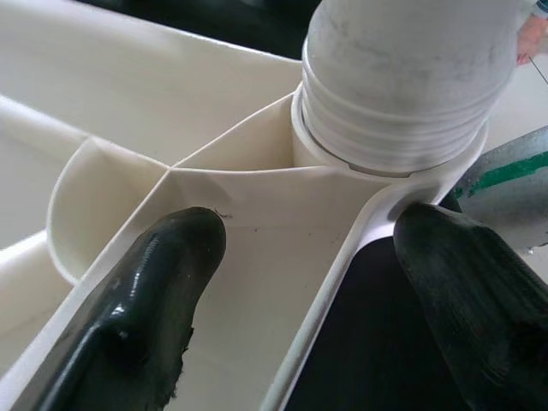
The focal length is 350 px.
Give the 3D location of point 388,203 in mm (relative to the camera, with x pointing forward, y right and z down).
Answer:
(89, 30, 0)

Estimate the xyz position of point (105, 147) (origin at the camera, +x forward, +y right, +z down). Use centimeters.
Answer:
(11.4, -5.7, -1.9)

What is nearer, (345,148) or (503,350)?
(503,350)

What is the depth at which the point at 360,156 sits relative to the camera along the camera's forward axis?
0.09 m

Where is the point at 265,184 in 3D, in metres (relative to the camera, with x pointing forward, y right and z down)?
(0.099, -0.002, -0.006)

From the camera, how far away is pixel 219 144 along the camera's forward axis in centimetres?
11.5

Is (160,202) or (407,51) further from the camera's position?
(160,202)

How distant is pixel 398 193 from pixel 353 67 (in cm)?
3.4

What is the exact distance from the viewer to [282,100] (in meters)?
0.11

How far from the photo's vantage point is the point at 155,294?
6.3cm

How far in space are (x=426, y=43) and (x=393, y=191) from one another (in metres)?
0.04

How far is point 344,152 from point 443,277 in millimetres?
39

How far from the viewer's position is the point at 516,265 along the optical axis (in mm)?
63

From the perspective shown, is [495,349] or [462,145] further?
[462,145]

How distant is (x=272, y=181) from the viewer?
0.10m

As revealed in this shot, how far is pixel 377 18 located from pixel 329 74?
0.01 meters

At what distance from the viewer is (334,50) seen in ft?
0.24

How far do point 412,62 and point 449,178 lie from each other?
39 mm

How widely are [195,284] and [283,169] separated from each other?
0.04 m

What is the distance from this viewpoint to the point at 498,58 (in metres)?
0.07

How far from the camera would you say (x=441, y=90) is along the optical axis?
70mm
